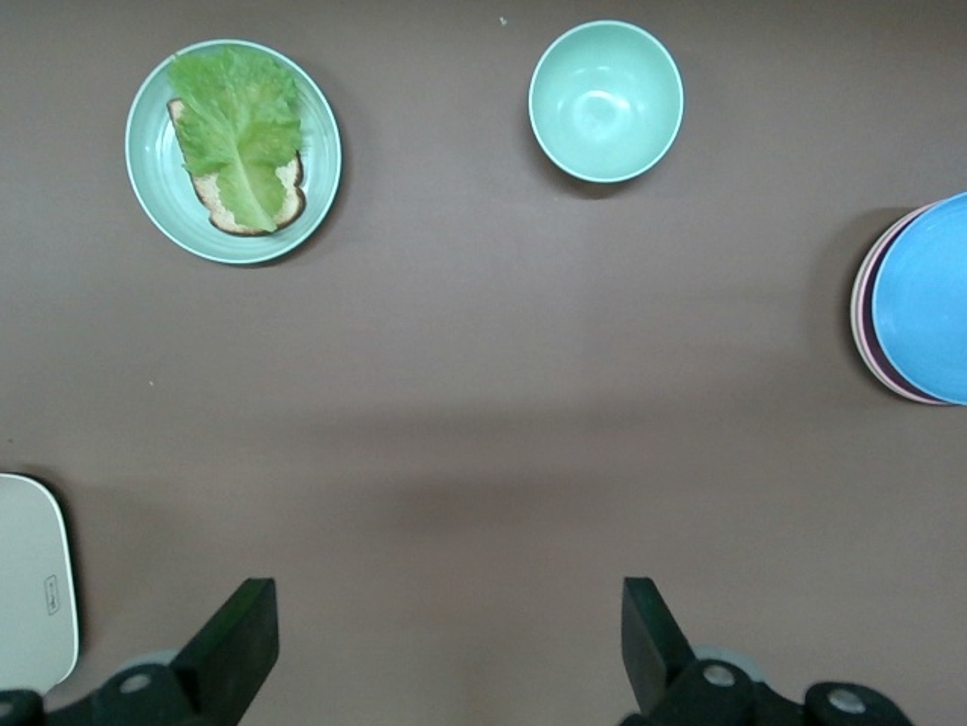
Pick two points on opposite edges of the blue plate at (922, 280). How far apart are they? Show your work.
Real size ~ 16.4 cm
Opposite edges: (919, 217), (919, 387)
Apparent size = 387 - 217 = 170 px
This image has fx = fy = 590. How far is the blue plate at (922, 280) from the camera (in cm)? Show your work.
Depth = focal length * real size / apparent size = 590 * 16.4 / 170 = 56.9 cm
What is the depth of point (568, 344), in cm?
58.3
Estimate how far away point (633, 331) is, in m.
0.581
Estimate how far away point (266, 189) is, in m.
0.536
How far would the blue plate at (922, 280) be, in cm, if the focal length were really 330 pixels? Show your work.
Depth = focal length * real size / apparent size = 330 * 16.4 / 170 = 31.8 cm
